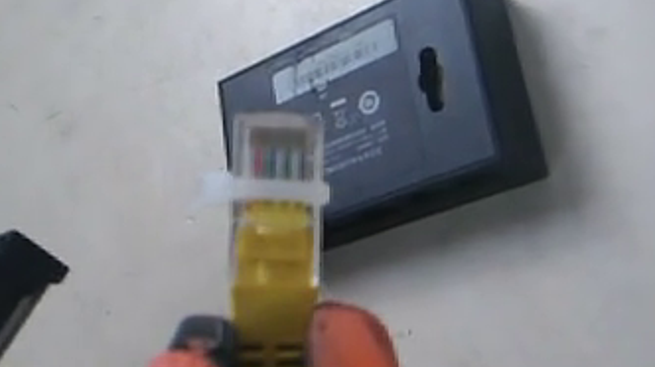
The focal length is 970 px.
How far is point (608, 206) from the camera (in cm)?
22.4
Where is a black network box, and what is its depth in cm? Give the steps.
Position in the image: (393, 99)
Opposite edges: (346, 18), (412, 220)
Span in the image = sqrt((412 - 346)^2 + (220 - 18)^2) = 213 px
Physical span ≈ 5.5 cm
Distance from the camera = focal length * physical span / span in the image = 970 * 5.5 / 213 = 25.0 cm
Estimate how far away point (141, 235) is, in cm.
32.6
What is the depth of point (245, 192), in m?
0.128
